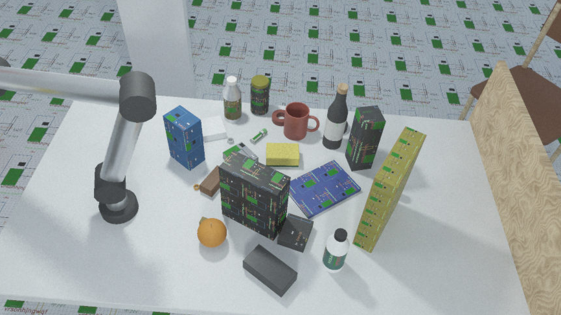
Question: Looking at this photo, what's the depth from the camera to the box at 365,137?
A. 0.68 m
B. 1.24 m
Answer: B

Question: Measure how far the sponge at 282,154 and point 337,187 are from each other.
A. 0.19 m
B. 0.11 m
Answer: A

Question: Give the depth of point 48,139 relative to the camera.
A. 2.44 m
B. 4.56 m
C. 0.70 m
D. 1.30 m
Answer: A

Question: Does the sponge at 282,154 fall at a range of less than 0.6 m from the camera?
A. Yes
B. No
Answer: B

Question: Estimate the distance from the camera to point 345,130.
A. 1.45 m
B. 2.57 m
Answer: A

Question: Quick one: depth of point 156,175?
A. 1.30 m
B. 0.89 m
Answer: A

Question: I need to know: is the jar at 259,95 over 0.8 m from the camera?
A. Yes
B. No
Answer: A

